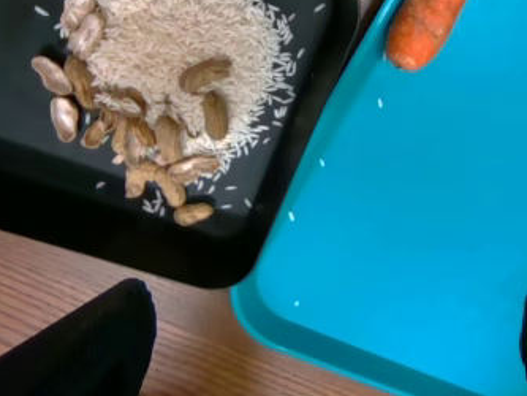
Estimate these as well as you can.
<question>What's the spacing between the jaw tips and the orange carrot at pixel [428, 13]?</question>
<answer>18.9 centimetres in a straight line.</answer>
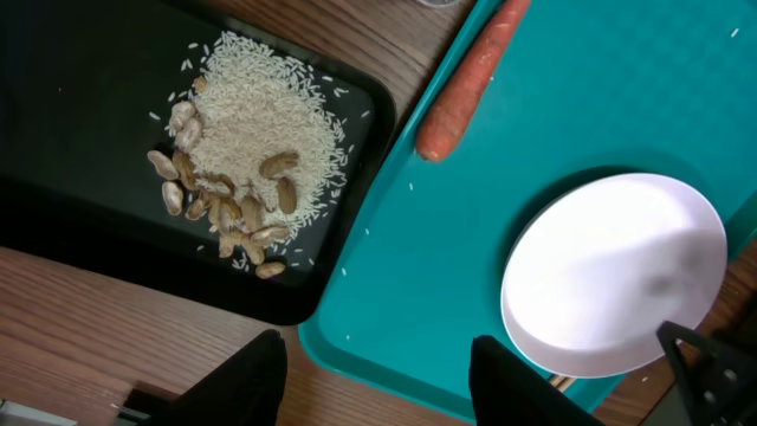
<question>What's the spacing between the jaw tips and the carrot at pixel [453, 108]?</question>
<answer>19.4 centimetres in a straight line.</answer>
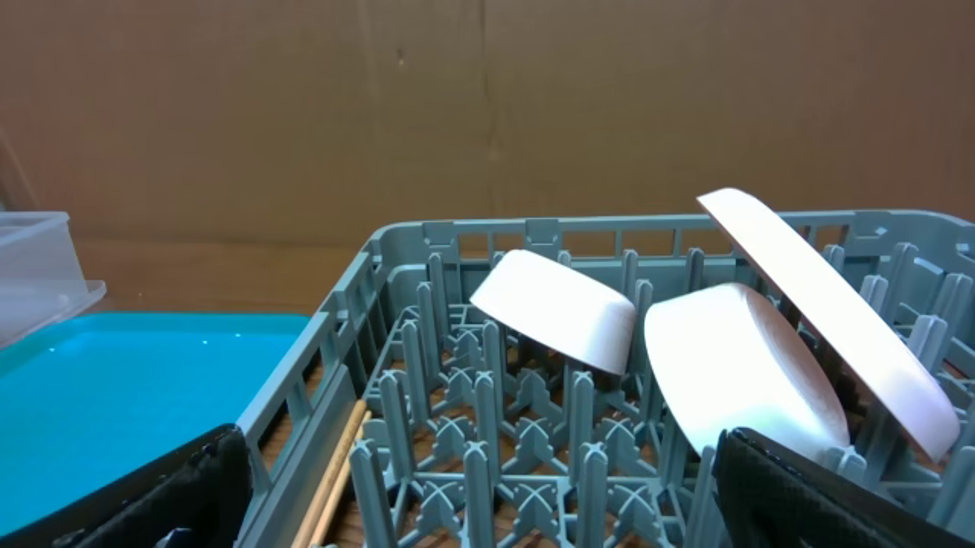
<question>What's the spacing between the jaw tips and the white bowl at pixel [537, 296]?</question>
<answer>21.8 centimetres in a straight line.</answer>
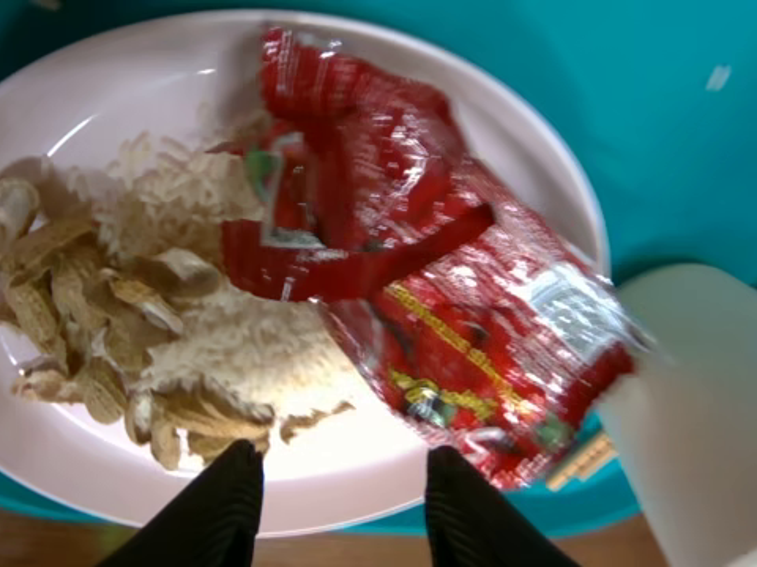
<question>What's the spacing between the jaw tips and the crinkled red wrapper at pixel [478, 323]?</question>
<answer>4.8 centimetres in a straight line.</answer>
